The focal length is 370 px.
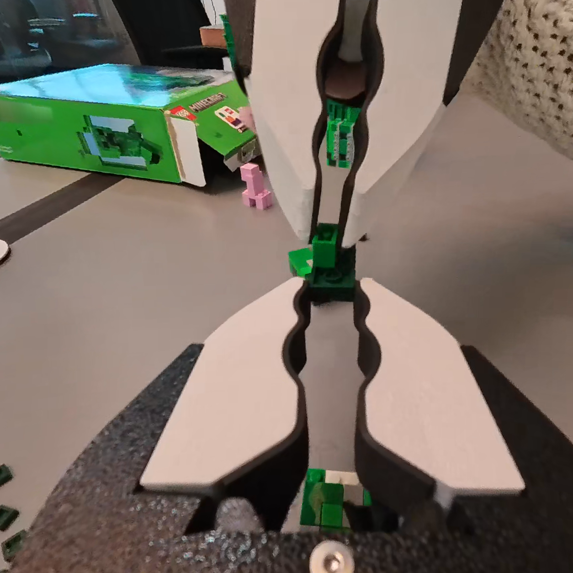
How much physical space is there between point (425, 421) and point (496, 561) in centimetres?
2.7

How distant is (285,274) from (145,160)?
24.2 cm

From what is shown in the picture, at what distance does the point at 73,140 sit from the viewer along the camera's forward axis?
45.3 cm

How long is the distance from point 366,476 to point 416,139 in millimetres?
102

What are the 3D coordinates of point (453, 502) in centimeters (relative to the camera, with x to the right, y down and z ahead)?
(2.9, 3.7, 5.7)

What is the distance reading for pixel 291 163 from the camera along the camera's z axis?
12.1cm

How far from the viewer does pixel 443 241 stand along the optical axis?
0.31 metres

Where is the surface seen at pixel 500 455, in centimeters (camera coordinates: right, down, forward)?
(4.0, 3.1, 6.2)

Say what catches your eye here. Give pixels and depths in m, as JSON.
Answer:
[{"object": "green brick", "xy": [324, 247], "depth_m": 0.128}, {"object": "green lego box", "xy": [103, 122], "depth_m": 0.422}, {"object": "small dark green lego assembly", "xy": [331, 282], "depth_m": 0.127}]

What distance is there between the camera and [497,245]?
30.0cm

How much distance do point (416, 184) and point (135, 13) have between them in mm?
1208

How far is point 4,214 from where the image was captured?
0.40m

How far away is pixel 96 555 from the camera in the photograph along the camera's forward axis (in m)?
0.06

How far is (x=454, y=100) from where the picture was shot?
0.68 meters

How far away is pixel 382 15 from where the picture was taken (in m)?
0.12
